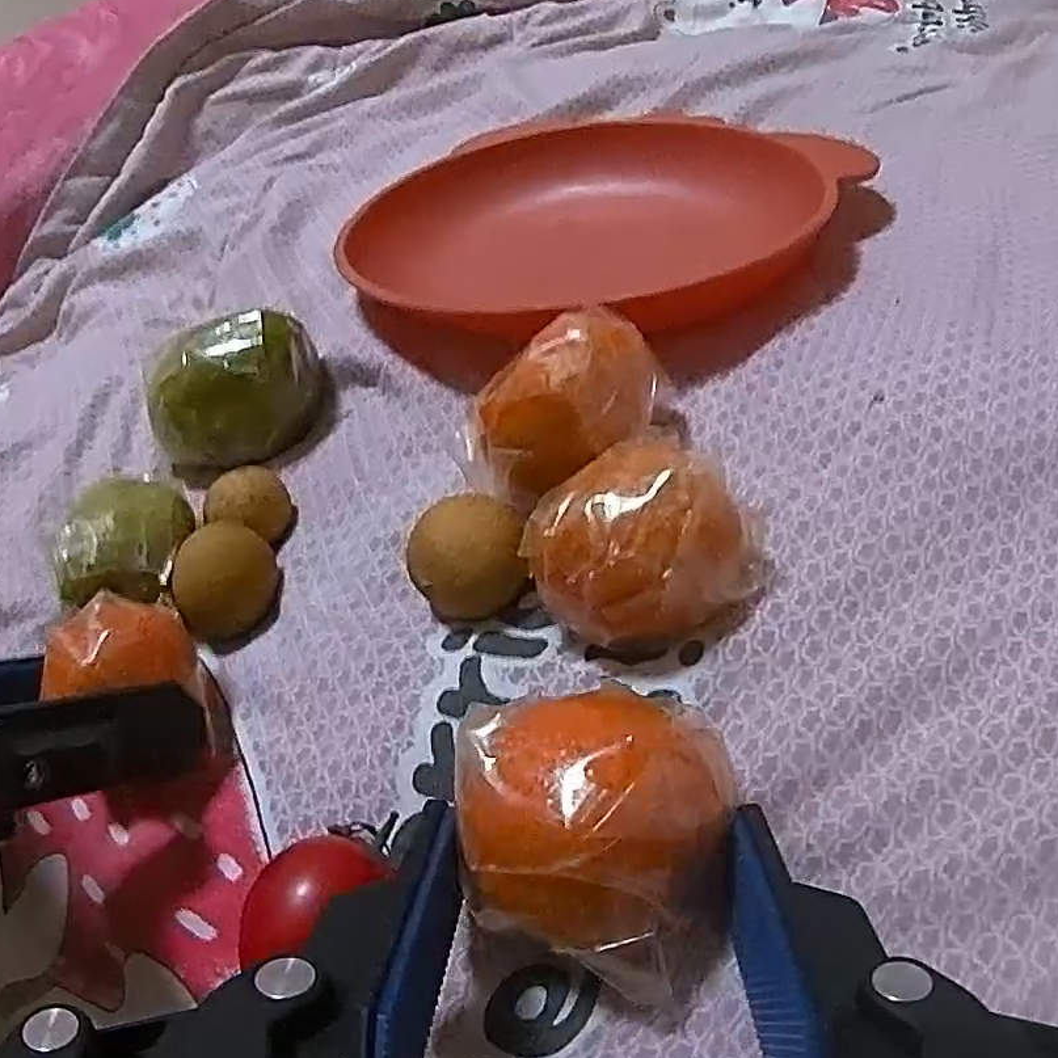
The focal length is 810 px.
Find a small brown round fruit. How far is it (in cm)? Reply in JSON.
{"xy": [466, 564], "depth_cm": 15.6}
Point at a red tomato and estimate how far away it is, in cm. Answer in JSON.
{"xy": [283, 901], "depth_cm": 11.5}
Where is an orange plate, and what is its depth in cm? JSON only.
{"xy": [669, 220], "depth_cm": 22.9}
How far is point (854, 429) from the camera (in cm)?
15.7
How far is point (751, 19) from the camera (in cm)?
38.2
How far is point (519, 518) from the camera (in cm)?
16.3
